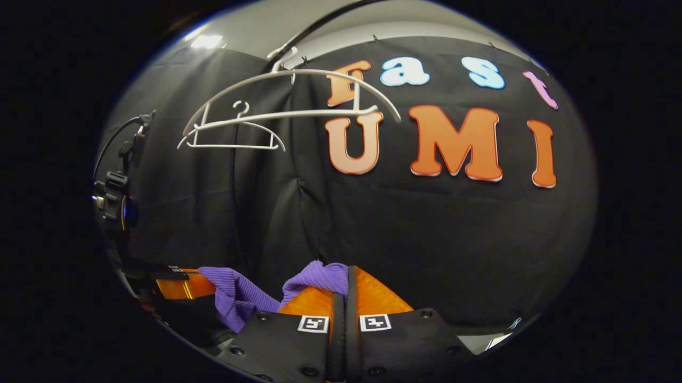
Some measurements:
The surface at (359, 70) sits 27.9 inches from the camera.
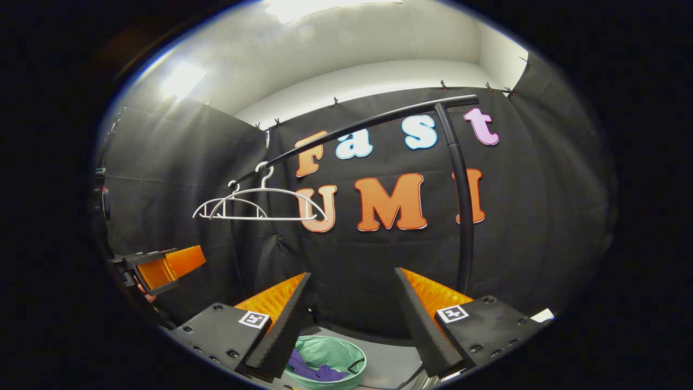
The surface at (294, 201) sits 48.2 inches from the camera.
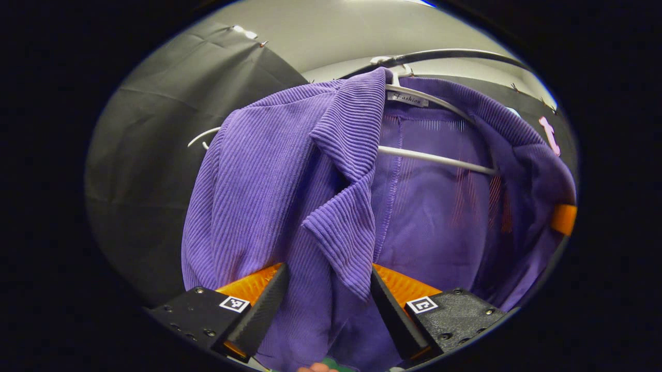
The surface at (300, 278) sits 4.5 inches from the camera.
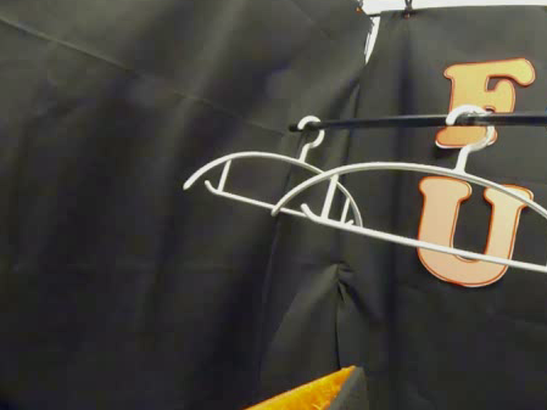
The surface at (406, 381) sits 35.1 inches from the camera.
